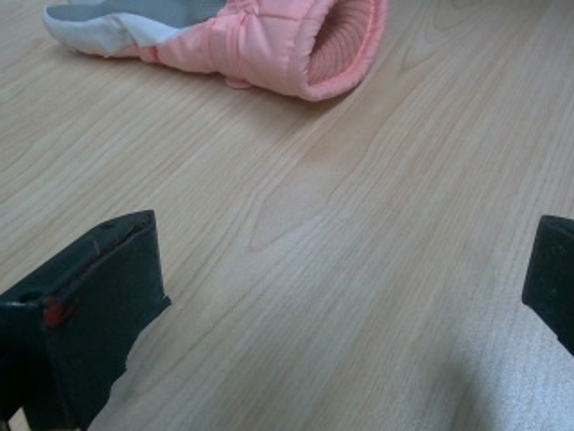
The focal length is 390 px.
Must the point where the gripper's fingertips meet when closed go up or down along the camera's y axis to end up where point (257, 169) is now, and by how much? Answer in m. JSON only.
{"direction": "up", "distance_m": 0.027}

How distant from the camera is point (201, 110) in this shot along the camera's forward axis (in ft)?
0.649

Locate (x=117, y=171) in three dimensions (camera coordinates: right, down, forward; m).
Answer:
(-0.075, -0.020, 0.177)

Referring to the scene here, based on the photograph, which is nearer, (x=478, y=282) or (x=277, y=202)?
(x=478, y=282)

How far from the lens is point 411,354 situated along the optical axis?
114 millimetres

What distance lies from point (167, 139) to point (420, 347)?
0.142 metres

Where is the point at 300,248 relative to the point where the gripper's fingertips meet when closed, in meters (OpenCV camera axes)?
(-0.010, 0.004, 0.029)

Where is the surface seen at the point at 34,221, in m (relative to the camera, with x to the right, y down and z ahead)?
(-0.103, 0.003, 0.163)

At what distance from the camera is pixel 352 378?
0.112 metres

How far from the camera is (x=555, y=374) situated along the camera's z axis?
10.6 centimetres

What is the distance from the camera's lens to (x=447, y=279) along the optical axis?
0.417 feet

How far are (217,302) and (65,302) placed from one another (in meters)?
0.071

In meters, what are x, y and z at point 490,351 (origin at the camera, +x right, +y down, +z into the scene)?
(0.060, 0.040, 0.112)

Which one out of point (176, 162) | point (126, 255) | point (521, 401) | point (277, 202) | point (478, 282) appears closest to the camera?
point (126, 255)

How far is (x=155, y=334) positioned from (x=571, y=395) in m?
0.124

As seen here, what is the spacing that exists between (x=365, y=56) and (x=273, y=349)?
0.149 metres

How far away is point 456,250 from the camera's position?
5.25 inches

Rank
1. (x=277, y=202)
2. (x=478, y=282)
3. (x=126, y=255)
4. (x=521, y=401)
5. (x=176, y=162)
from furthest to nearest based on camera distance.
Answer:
(x=176, y=162)
(x=277, y=202)
(x=478, y=282)
(x=521, y=401)
(x=126, y=255)

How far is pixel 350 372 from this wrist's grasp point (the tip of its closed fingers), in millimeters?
39

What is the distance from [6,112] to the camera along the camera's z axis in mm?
215

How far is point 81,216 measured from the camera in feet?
0.533

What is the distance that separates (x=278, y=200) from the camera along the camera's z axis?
156 millimetres

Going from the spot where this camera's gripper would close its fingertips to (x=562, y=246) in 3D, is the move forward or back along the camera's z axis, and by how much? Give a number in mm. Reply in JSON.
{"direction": "back", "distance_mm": 36}

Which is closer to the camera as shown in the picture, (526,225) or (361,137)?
(526,225)

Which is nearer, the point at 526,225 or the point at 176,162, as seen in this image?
the point at 526,225

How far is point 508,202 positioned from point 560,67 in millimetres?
99

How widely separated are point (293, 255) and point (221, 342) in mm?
38
